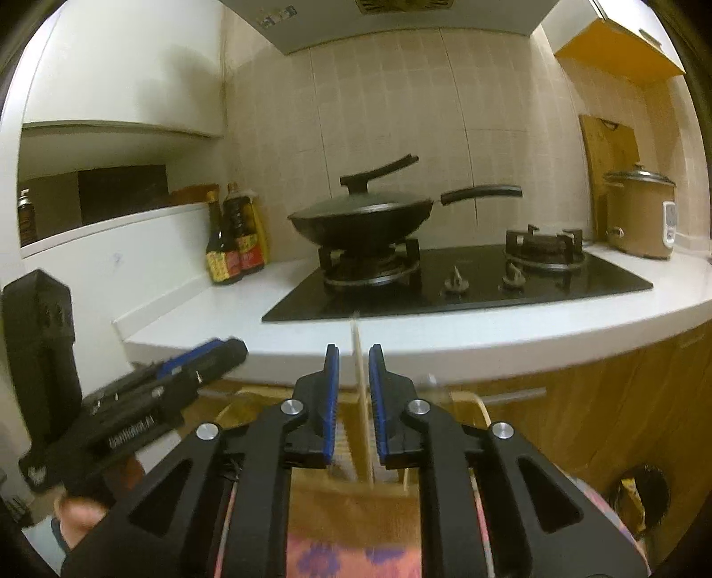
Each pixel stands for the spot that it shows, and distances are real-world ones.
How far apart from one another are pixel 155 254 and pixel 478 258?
785mm

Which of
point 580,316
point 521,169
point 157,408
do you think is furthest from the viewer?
point 521,169

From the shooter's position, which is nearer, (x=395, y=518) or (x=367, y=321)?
(x=395, y=518)

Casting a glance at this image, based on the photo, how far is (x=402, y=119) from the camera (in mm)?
713

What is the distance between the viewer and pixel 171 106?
53.0 cm

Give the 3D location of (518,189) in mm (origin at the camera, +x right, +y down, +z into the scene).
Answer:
(323, -197, 443)

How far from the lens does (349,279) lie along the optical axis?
539 mm

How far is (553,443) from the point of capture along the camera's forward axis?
0.33 meters

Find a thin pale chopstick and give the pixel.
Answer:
[362,400]

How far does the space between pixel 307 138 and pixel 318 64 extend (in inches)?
11.20

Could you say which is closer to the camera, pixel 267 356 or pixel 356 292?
pixel 267 356

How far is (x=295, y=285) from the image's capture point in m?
0.61

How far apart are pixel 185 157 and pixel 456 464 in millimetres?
1193

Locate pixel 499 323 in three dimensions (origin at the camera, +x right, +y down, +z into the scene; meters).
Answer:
(0.183, 0.043, 0.312)

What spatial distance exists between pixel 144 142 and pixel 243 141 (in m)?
0.36

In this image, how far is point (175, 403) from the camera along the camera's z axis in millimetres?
101

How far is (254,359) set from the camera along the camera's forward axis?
1.120ft

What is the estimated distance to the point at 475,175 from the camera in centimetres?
73.3
